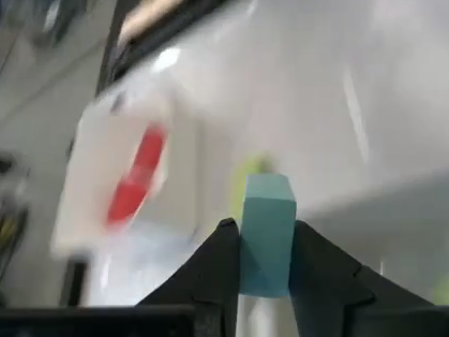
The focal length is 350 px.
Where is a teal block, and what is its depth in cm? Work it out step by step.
Pixel: (268, 208)
Endpoints: (240, 232), (293, 237)
Size in the image = sqrt((293 - 240)**2 + (237 - 232)**2) = 53 px
Physical size ~ 1.5 cm
Distance = focal length * physical size / size in the image = 350 * 1.5 / 53 = 9.9 cm
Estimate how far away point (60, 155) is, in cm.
271.2
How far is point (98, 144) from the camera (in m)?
0.440
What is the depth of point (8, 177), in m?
3.219
